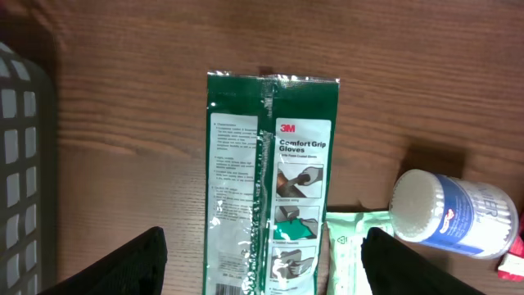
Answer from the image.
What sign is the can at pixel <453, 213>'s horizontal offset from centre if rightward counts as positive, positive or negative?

positive

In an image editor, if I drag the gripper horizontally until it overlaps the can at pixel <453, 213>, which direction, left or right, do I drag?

right

